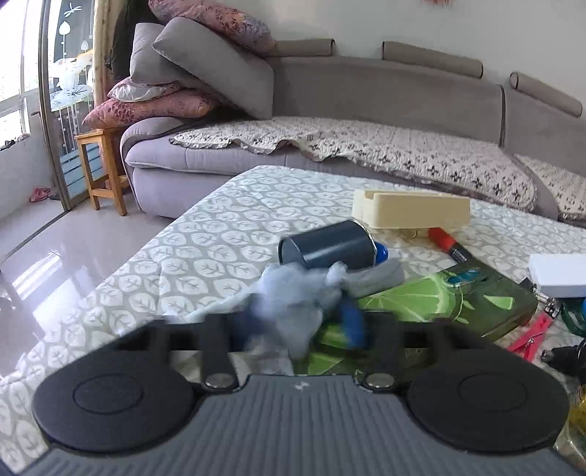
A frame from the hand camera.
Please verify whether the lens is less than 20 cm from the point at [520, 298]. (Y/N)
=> Y
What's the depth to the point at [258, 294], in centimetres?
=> It's about 11.4 cm away.
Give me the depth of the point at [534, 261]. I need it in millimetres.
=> About 155 mm.
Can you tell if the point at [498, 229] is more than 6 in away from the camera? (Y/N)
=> Y
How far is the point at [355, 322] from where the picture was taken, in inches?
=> It's 3.7 in away.
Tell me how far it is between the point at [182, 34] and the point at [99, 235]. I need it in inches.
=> Best guess: 30.4 in.
